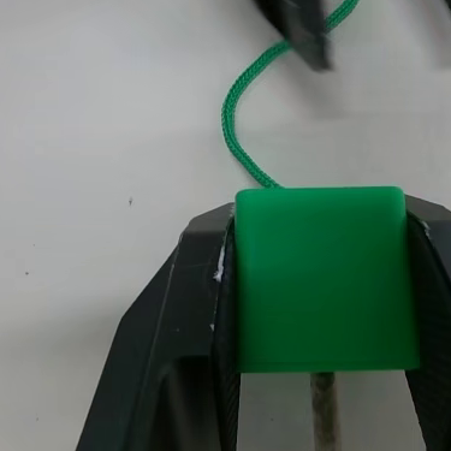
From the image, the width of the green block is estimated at 3 cm.
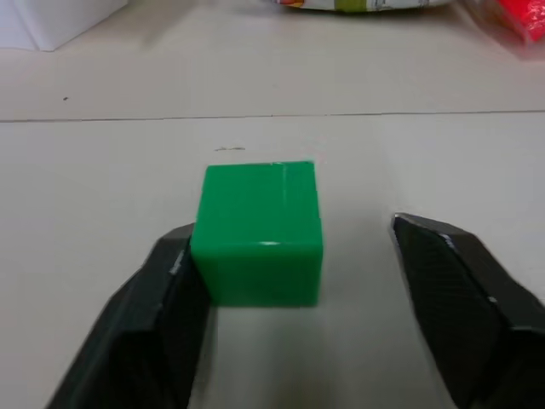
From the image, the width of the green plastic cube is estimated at 3 cm.
